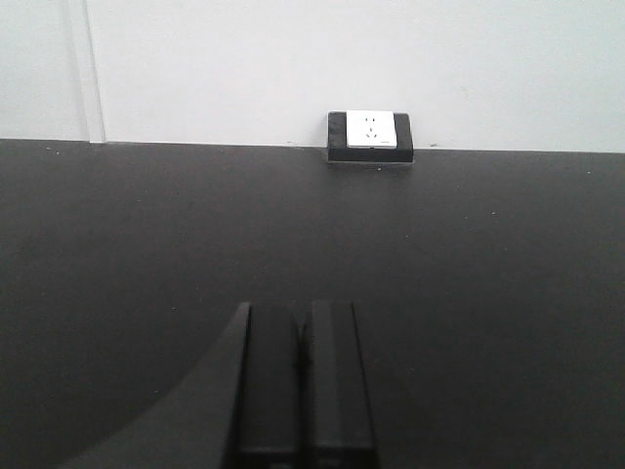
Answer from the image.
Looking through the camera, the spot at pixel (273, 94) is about 85.6 cm away.
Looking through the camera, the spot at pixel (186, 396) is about 8.1 cm away.
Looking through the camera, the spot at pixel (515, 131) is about 87.9 cm away.
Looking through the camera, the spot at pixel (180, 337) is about 38.7 cm away.
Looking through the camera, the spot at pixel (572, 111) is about 86.2 cm away.
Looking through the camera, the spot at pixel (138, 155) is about 82.1 cm away.
